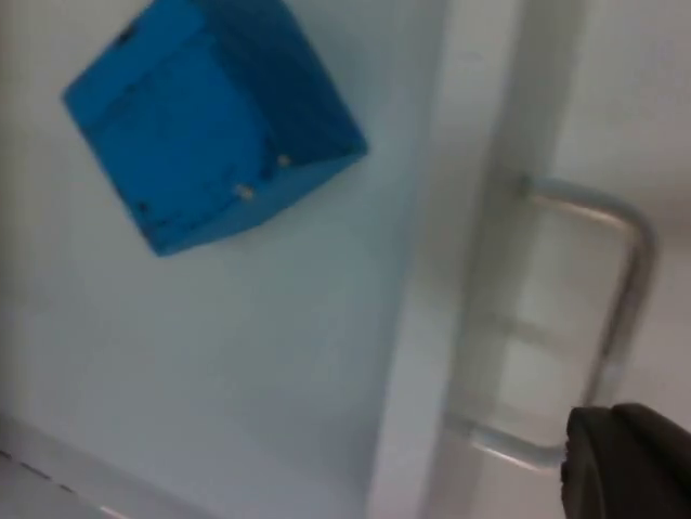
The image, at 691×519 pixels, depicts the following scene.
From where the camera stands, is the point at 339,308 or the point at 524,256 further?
the point at 339,308

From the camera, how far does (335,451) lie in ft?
0.766

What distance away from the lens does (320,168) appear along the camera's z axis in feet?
0.591

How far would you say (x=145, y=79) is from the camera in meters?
0.165

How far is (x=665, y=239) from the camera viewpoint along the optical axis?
163 millimetres

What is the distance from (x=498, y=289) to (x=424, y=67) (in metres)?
0.066

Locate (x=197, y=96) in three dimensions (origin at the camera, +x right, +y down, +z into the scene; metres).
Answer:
(-0.035, -0.038, 0.159)

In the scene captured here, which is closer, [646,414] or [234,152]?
[646,414]

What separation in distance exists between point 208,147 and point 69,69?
4.26 inches

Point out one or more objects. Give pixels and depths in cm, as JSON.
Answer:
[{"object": "blue block", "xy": [206, 120], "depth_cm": 15.9}]

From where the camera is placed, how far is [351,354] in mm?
222

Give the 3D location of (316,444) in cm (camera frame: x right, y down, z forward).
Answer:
(-1.0, 6.7, 23.8)

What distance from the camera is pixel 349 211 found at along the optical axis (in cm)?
21.3

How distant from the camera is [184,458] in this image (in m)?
0.268

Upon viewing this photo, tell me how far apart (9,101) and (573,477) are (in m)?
0.222

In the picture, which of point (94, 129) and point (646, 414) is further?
point (94, 129)

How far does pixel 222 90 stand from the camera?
6.12 inches

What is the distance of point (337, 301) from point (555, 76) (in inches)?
3.83
